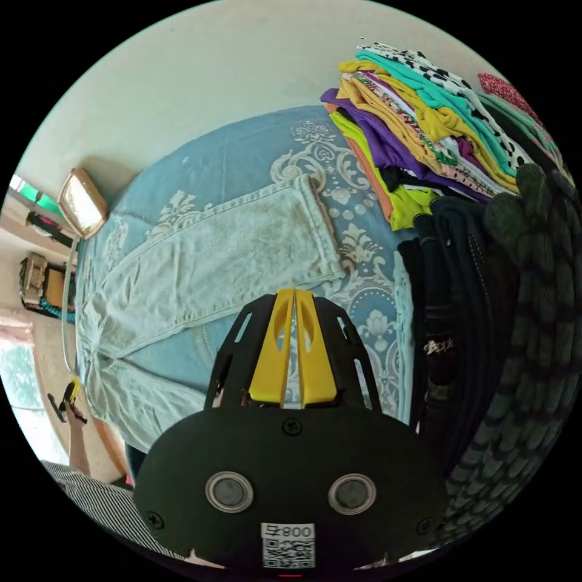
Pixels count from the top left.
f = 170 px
[request] The point at column 417, row 341 or the point at column 217, row 338: which one is nearer the camera?
(A) the point at column 217, row 338
(B) the point at column 417, row 341
[reply] (B)
[request] I'm checking: the point at column 404, row 361 further than 40 cm from the camera?
(A) No
(B) Yes
[reply] (A)
[request] Work out how far the point at column 442, row 254 is from the camera's viewpoint.
(A) 12 cm
(B) 5 cm
[reply] (A)
[request] Which one's nearer, the point at column 166, row 279 or the point at column 406, row 171?
(A) the point at column 406, row 171
(B) the point at column 166, row 279
[reply] (A)
[request] what is distance of the point at column 155, row 210 to the camera
(A) 36 cm
(B) 63 cm
(C) 21 cm
[reply] (A)
